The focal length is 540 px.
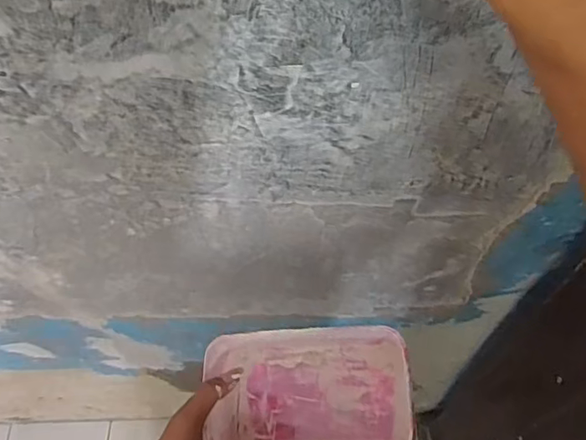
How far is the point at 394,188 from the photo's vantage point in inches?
23.20

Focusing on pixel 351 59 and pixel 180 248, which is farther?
pixel 180 248

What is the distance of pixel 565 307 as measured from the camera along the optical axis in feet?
2.33

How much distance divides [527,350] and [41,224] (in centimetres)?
71.8

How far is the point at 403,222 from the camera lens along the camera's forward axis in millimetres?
650

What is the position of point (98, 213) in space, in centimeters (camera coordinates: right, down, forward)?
(-22.3, -0.7, 60.8)

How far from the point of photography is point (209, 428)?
1.596 feet

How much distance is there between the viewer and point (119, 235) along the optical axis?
2.154ft

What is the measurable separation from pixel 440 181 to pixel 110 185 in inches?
13.90

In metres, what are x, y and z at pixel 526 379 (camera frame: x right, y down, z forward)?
(0.355, 0.242, 0.831)

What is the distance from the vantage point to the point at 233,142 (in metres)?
0.51

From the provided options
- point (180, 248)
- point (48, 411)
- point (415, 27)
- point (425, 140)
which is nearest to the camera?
point (415, 27)

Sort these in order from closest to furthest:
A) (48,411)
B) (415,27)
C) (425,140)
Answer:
(415,27), (425,140), (48,411)

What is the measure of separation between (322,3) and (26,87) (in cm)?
25.4

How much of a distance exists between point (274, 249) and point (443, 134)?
28.5cm

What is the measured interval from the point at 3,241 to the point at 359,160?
0.45 m

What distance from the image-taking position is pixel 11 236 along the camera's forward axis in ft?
2.14

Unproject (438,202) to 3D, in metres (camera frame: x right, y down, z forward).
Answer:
(0.166, -0.020, 0.615)

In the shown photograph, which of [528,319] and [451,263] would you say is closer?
[451,263]

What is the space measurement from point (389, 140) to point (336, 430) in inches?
11.23

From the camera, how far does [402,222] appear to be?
0.65 metres

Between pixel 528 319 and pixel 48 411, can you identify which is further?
pixel 48 411

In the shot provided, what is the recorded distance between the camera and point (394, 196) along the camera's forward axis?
1.977ft
